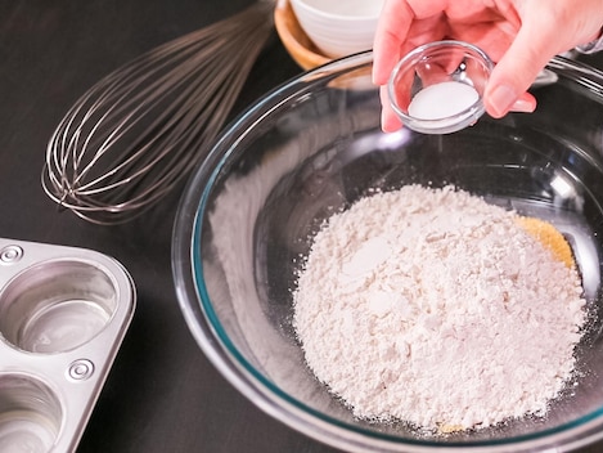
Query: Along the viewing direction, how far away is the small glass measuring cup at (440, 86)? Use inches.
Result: 28.8 inches
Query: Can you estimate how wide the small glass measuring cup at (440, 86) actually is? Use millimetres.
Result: 60 millimetres
